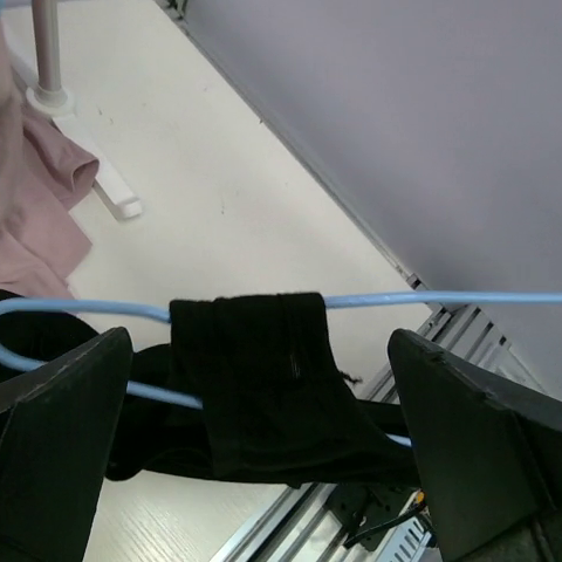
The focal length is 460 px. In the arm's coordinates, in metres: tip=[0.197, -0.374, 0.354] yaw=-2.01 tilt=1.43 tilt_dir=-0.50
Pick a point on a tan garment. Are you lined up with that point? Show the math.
Tan garment: pixel (6, 176)
Where the gripper would land if lowered vertically: (124, 475)
Error right in the picture: about -0.149 m
Error up in the picture: about 0.219 m
Picture right, in the arm's axes = (cos(yaw), sin(yaw)) = (cos(-2.01), sin(-2.01)) = (-0.425, -0.905)
Picture up, in the arm's axes = (-sin(yaw), cos(yaw)) = (0.905, -0.425)
Move = error right * picture right + error up * picture up = -0.149 * (-0.425, -0.905) + 0.219 * (0.905, -0.425) = (0.262, 0.042) m
Target = tip + move = (0.197, -0.374) + (0.262, 0.042) = (0.459, -0.332) m
Length of the move = sqrt(0.262^2 + 0.042^2) = 0.265 m
Lined up (within 0.02 m)? 0.265 >= 0.02, so no
